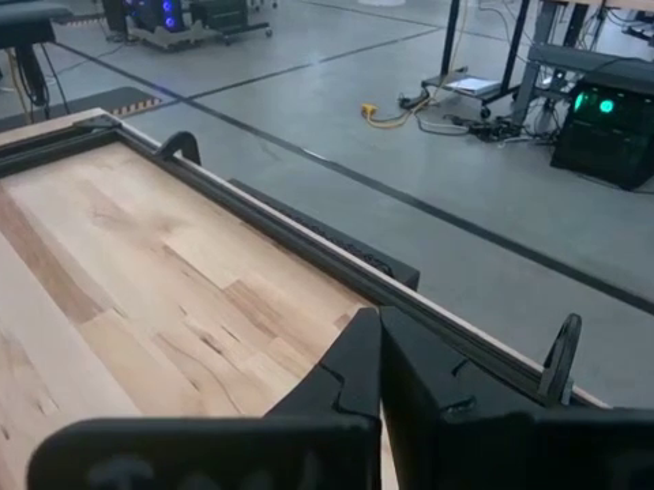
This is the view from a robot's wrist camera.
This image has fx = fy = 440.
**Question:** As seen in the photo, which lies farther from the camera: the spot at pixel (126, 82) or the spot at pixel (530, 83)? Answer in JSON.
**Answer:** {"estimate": "spot at pixel (126, 82)"}

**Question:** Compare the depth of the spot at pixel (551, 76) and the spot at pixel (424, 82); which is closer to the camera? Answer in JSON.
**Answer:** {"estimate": "spot at pixel (551, 76)"}

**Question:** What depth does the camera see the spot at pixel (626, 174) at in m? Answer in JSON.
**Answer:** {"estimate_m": 2.3}

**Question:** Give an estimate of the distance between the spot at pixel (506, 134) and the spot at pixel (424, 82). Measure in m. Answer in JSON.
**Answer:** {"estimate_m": 0.9}

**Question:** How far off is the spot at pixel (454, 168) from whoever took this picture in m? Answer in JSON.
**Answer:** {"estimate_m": 2.5}

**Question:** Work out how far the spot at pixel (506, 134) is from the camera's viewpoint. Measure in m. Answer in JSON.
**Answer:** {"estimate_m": 2.8}

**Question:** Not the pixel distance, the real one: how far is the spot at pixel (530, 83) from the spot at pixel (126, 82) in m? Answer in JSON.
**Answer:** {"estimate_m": 3.0}

